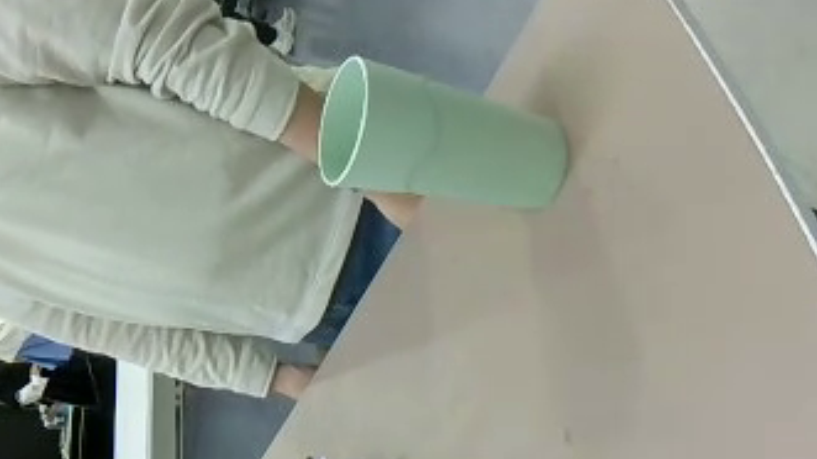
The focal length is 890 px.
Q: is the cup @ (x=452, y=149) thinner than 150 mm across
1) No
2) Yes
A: 2
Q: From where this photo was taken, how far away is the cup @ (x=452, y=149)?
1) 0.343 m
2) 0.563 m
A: 2
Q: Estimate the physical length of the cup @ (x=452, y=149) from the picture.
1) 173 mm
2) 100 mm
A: 1
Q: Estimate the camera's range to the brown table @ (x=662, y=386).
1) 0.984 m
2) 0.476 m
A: 2
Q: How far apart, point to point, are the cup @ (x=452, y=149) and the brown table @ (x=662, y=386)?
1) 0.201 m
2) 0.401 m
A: 1
